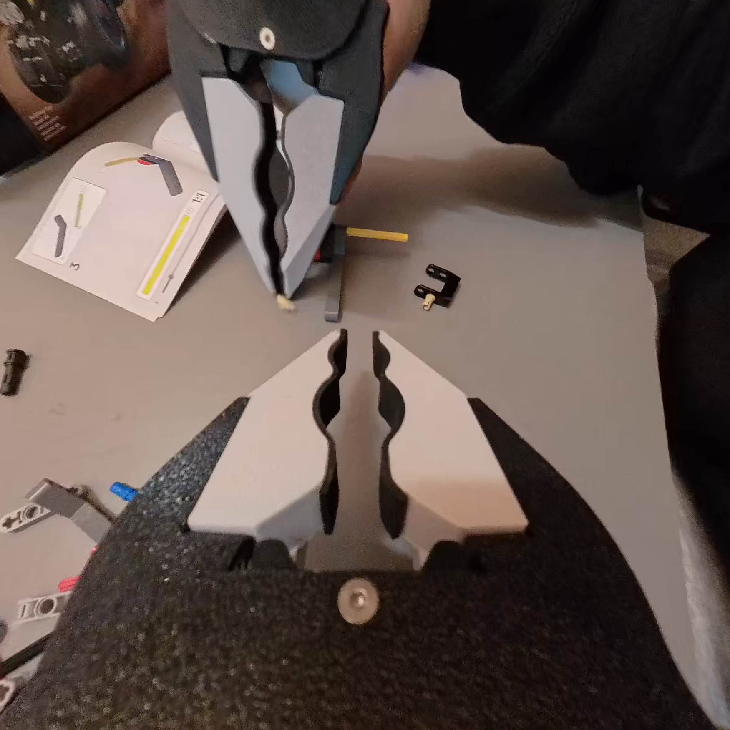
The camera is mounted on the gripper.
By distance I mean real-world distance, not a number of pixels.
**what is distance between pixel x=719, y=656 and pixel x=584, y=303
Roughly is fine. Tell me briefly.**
Somewhere around 23 cm.

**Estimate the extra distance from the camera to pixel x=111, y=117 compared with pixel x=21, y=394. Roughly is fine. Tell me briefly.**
Around 11 cm, I think.

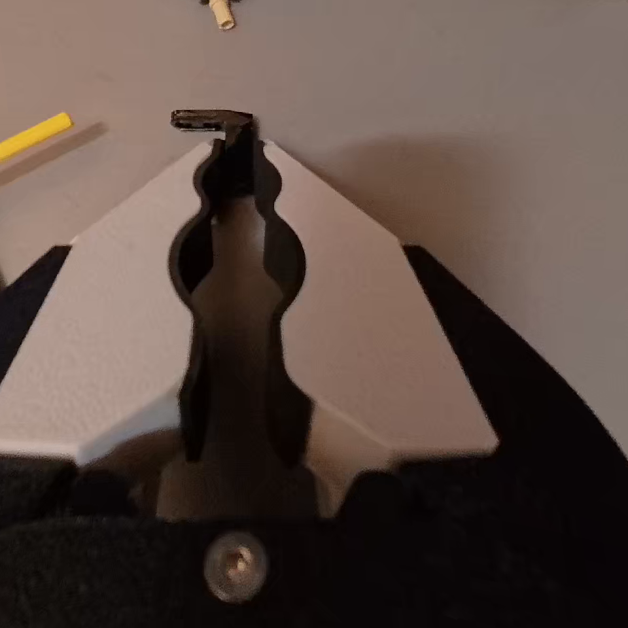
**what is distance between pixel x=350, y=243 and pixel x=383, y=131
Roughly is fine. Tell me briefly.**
Somewhere around 7 cm.

